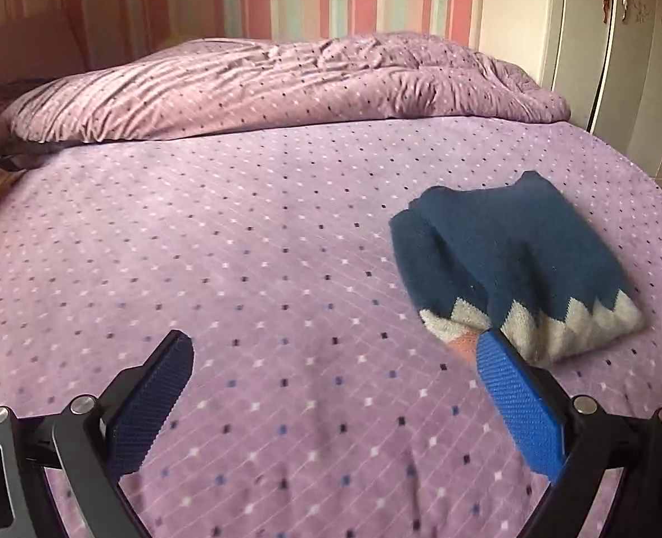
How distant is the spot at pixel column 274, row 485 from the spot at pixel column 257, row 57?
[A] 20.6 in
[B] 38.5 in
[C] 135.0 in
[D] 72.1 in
B
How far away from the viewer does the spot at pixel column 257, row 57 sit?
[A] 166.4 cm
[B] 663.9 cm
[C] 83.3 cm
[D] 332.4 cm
C
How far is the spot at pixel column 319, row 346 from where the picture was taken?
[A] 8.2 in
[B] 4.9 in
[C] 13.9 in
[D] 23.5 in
C
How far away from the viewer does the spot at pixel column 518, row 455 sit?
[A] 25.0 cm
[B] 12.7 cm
A
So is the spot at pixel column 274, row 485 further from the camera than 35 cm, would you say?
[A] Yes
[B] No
B
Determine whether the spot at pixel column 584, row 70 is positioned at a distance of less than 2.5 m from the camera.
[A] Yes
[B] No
A
